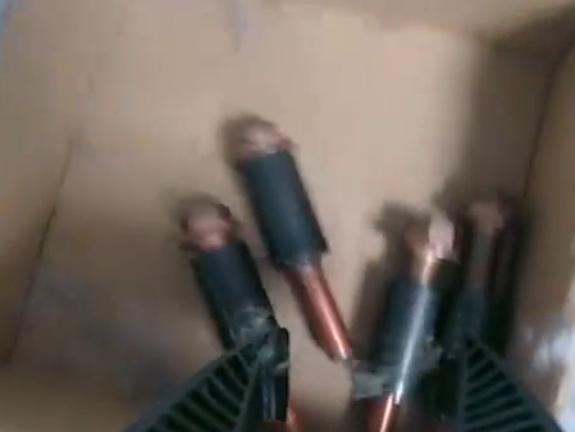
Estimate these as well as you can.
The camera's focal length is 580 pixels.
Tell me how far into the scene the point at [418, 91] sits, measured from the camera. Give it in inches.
7.5 inches
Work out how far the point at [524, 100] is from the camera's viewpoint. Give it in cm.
18.6 centimetres
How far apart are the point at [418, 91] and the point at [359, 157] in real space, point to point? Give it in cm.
3.0 centimetres
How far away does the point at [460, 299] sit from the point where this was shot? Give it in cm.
16.4 centimetres
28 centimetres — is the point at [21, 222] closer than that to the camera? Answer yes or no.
yes
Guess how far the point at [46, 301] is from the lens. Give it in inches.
7.5 inches
